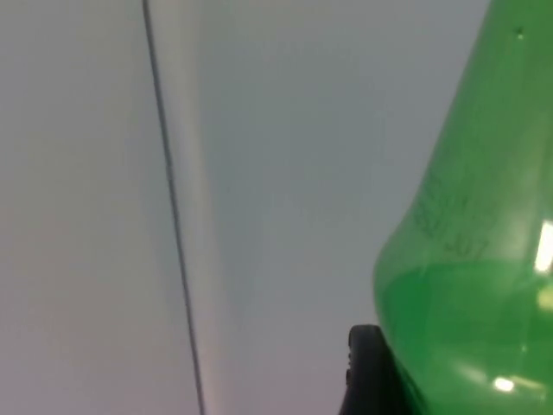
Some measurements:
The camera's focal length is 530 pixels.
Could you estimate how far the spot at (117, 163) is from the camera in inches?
9.9
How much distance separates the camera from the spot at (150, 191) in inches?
10.4
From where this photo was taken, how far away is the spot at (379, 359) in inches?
3.8
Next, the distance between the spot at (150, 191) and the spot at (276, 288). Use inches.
4.0
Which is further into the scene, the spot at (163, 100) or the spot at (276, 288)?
spot at (276, 288)
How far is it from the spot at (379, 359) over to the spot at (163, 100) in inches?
7.7
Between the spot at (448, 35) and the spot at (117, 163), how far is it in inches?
7.0
